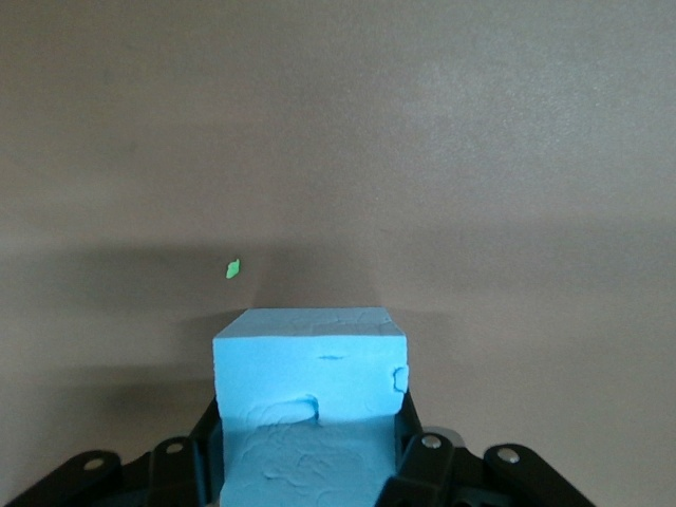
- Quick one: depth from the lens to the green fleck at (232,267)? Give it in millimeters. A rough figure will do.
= 183
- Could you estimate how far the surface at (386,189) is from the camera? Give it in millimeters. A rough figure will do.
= 178
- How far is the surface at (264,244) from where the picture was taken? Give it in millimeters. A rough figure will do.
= 181
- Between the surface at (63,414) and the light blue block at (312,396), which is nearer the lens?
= light blue block at (312,396)
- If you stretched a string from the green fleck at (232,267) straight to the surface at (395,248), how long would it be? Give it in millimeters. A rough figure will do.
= 73
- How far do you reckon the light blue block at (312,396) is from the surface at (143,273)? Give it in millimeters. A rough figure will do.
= 105
